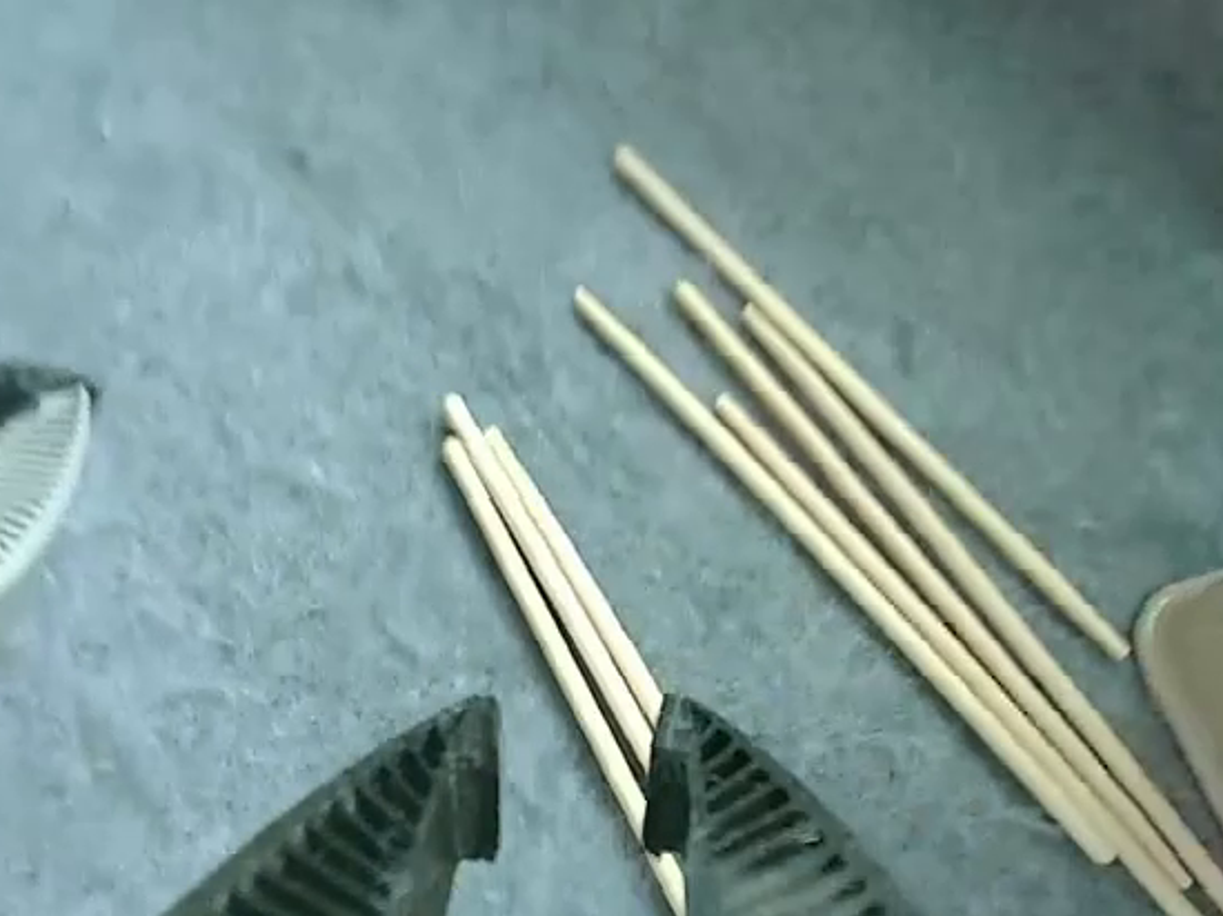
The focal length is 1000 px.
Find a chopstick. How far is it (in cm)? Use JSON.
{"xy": [668, 205], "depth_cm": 28.9}
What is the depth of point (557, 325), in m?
0.276
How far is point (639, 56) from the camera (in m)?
0.317
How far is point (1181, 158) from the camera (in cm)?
31.0
